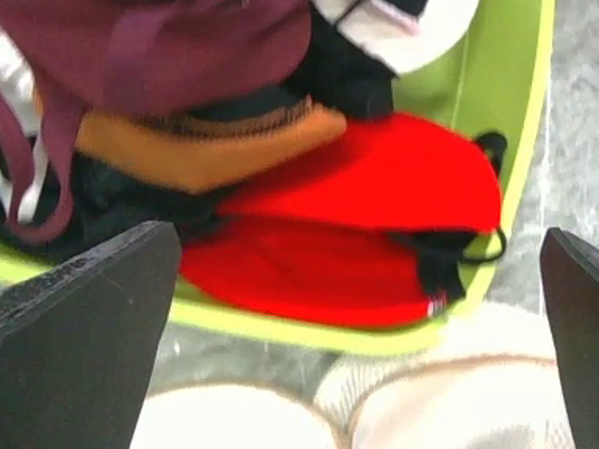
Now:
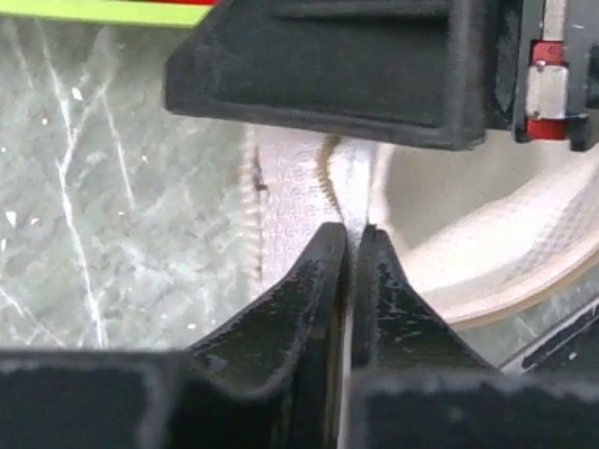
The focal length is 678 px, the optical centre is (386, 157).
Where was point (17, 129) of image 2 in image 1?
hidden
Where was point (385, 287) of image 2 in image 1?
on the gripper
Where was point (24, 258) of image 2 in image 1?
out of view
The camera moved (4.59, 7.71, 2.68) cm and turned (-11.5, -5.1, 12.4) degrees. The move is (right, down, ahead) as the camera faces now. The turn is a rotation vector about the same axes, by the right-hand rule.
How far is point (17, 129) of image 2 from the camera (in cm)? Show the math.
Match in image 1: hidden, so can't triangulate
Estimated depth ≈ 32.7 cm
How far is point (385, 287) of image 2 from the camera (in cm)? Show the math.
Match in image 1: it moves with the camera, so can't triangulate
Estimated depth ≈ 10.3 cm
